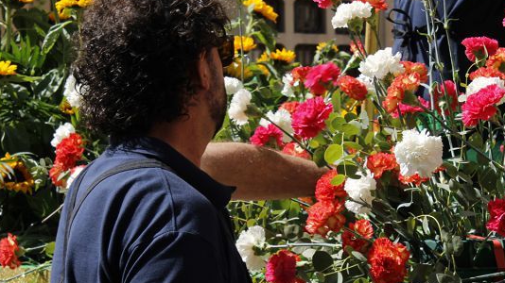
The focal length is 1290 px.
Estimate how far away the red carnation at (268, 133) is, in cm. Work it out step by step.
Edge pixels: (249, 139), (282, 139)
True size: about 7.5 cm
Size in the image = 282 - 249 = 33 px
Depth = focal length * true size / size in the image = 1290 * 7.5 / 33 = 293.2 cm
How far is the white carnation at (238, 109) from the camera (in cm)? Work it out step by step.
Edge pixels: (243, 88), (238, 125)
True size: about 8.5 cm
Size in the image = sqrt((243 - 238)^2 + (125 - 88)^2) = 37 px
Depth = focal length * true size / size in the image = 1290 * 8.5 / 37 = 296.4 cm
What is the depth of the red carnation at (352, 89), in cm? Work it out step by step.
Edge pixels: (339, 77), (365, 98)
True size: about 7.2 cm
Size in the image = sqrt((365 - 339)^2 + (98 - 77)^2) = 33 px
Depth = focal length * true size / size in the image = 1290 * 7.2 / 33 = 281.5 cm
